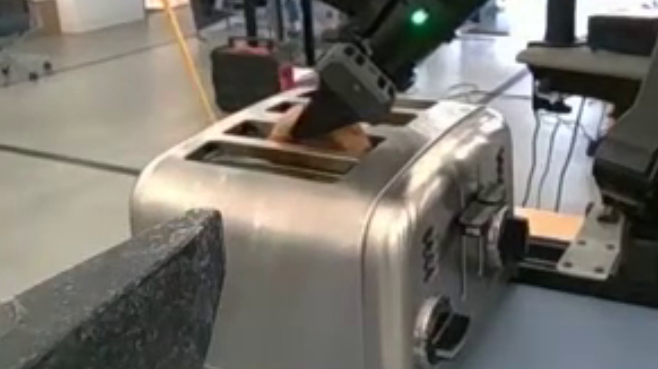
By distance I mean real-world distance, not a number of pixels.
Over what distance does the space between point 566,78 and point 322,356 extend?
770 millimetres

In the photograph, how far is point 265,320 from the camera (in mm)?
572

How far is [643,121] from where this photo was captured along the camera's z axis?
66.0 cm

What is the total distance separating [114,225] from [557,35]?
9.111 feet

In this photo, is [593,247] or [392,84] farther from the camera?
[593,247]

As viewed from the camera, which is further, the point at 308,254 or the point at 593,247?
the point at 593,247

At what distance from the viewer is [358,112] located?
533 mm

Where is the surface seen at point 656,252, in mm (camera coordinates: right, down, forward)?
(326, 68, 701)

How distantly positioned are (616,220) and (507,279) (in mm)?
165

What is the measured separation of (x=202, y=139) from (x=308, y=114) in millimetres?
104

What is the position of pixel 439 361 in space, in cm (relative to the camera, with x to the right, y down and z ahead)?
(8.7, 13.6, 57.2)

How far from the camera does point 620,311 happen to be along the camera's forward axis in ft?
2.37

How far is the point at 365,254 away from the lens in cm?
51.3

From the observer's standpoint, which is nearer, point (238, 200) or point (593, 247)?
point (238, 200)

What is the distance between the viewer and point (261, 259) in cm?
55.4

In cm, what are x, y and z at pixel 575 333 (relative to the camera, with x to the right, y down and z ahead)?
(23.8, 14.4, 69.5)

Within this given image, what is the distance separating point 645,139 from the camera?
0.66 metres

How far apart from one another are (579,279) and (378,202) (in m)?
0.34

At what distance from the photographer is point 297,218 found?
0.54m

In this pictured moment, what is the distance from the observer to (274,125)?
2.171 feet

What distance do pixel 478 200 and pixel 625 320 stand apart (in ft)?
0.69
